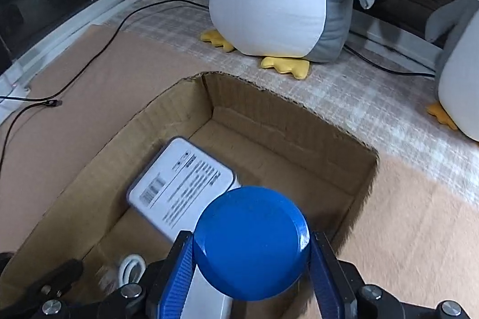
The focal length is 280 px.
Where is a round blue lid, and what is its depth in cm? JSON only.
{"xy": [250, 236], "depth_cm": 11.0}
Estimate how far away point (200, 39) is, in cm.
36.1
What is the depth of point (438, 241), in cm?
19.5
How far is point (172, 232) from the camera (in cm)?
18.8
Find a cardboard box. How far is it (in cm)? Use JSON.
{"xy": [275, 144], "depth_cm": 24.0}
